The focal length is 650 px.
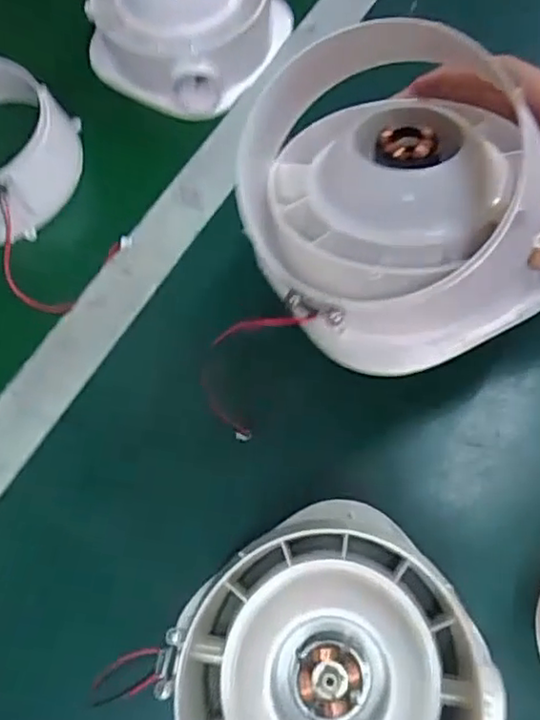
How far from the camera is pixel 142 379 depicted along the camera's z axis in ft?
1.323

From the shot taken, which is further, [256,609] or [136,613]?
[136,613]

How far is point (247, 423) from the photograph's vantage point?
411 mm

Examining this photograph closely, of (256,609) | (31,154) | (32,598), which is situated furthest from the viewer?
(31,154)

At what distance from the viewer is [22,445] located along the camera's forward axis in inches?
15.39

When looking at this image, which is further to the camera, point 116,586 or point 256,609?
point 116,586

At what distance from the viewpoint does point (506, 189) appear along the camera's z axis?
0.890 ft

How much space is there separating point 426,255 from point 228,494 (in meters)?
0.206

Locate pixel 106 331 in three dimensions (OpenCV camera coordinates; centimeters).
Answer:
(-10.2, -1.9, 41.3)

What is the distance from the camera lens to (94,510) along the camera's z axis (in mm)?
396

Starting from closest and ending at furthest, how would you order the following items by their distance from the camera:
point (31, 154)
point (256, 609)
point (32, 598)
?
point (256, 609) → point (32, 598) → point (31, 154)

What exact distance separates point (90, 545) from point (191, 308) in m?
0.150

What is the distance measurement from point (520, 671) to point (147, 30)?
1.538 feet

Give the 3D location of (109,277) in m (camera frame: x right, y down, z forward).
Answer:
(-0.103, -0.054, 0.423)

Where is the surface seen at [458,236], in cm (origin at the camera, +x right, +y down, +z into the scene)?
(8.0, -5.2, 26.7)

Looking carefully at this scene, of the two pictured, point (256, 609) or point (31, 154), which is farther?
point (31, 154)

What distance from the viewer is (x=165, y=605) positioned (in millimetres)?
387

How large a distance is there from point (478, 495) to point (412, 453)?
4.9cm

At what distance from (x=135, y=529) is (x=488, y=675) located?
0.208 meters

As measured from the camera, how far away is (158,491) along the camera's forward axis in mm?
402

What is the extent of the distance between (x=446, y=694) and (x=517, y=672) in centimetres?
10.8

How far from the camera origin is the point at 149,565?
39.3 centimetres

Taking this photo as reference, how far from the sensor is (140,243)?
1.412 ft
